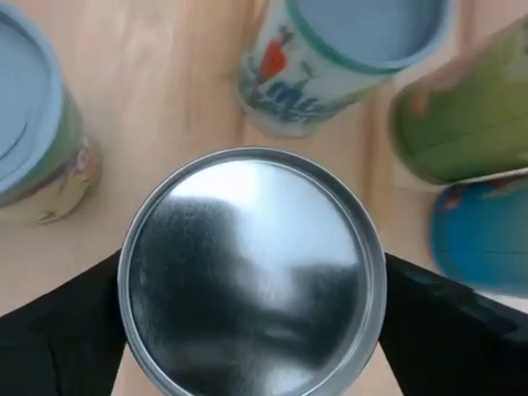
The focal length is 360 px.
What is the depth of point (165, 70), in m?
0.196
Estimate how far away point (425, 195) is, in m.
0.214
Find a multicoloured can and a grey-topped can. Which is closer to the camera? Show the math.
Multicoloured can: at (483, 116), depth: about 15.7 cm
Grey-topped can: at (251, 265), depth: about 9.4 cm
Compare the depths: 9.4 < 15.7
Closer: grey-topped can
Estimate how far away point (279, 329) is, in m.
0.092
